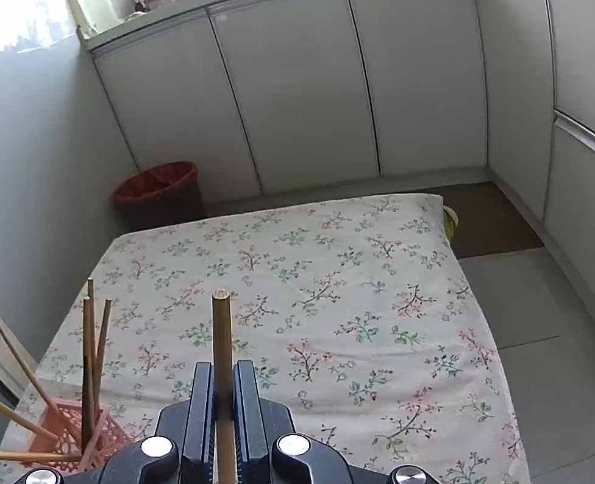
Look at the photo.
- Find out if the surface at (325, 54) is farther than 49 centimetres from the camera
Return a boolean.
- true
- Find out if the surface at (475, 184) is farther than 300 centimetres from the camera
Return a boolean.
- false
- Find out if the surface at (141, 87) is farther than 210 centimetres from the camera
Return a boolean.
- false
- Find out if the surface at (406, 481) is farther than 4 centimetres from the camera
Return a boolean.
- true
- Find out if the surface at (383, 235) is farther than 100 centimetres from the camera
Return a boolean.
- false
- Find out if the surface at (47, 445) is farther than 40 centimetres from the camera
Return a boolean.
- false
